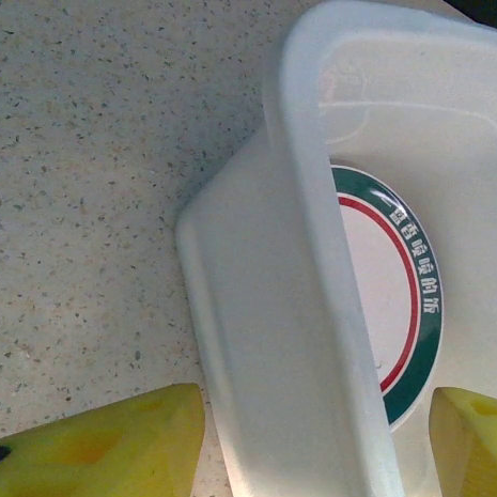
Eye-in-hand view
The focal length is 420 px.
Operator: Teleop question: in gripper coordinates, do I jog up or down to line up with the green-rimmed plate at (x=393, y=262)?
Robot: Down.
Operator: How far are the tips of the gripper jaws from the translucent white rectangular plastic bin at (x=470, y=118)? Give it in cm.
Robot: 22.6 centimetres.
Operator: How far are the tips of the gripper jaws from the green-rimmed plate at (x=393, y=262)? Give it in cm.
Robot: 23.4 centimetres.
